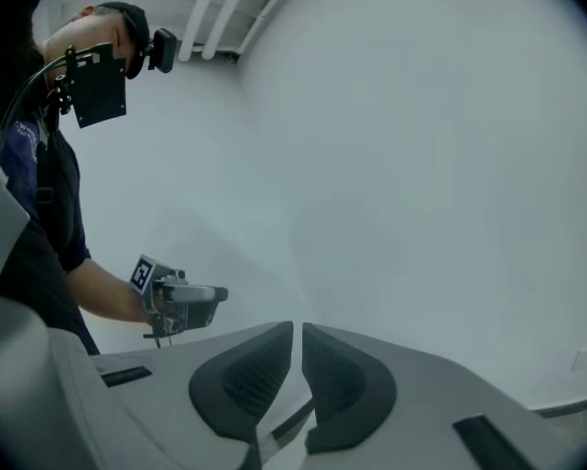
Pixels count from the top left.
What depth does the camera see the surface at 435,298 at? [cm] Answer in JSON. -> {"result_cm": 52.4}
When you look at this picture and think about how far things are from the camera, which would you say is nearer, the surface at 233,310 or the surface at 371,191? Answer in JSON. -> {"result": "surface at 371,191"}
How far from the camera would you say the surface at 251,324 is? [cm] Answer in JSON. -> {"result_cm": 82.7}
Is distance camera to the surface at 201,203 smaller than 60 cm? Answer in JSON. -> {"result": false}
